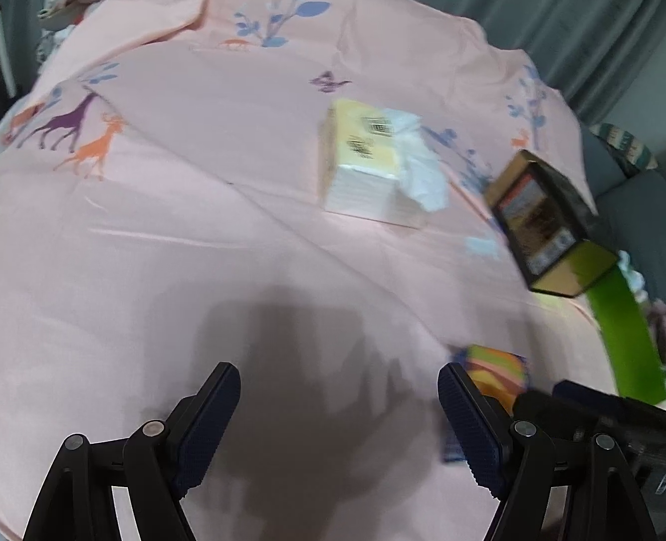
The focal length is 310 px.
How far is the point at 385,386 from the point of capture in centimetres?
16.6

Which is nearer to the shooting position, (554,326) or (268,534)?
(268,534)

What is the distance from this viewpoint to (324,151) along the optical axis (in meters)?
0.266

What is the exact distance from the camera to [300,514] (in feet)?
0.362

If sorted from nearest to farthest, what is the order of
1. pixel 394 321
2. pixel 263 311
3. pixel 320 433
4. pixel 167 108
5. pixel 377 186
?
pixel 320 433 → pixel 263 311 → pixel 394 321 → pixel 377 186 → pixel 167 108

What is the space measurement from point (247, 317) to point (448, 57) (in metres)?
0.639

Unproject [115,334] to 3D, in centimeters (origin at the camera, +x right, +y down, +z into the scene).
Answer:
(-11.4, 3.2, 12.8)

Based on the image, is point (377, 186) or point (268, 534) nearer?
point (268, 534)

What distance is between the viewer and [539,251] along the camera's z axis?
267 mm

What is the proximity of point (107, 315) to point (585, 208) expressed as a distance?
455 millimetres

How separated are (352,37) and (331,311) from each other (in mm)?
533

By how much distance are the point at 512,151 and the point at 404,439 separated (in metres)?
0.615

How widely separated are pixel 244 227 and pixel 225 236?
1.5cm

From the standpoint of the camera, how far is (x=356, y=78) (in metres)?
0.460

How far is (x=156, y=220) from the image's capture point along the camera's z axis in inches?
6.93

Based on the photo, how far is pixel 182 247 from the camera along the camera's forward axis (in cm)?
17.3

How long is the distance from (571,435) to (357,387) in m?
0.114

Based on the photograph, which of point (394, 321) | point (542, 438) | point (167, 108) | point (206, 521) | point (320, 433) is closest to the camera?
point (542, 438)

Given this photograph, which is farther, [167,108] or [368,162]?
[167,108]

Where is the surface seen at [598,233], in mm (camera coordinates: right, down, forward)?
(287, -44, 239)

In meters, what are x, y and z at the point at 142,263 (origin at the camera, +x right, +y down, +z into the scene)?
(-0.112, -0.005, 0.157)

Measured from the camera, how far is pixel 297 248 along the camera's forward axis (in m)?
0.201

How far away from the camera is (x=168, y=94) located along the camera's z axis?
26.3 cm
